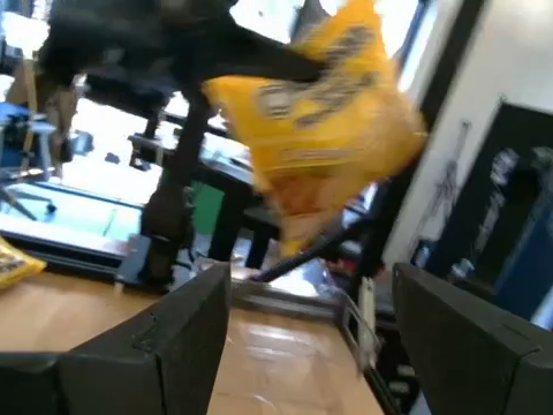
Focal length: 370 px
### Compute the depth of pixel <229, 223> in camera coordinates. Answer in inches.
40.7 in

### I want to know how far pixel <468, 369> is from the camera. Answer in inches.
2.7 in

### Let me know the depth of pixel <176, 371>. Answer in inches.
2.5 in

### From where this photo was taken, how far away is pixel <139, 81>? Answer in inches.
10.7 in

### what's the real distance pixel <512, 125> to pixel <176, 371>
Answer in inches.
121.9 in

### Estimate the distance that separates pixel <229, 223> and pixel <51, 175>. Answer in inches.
87.3 in

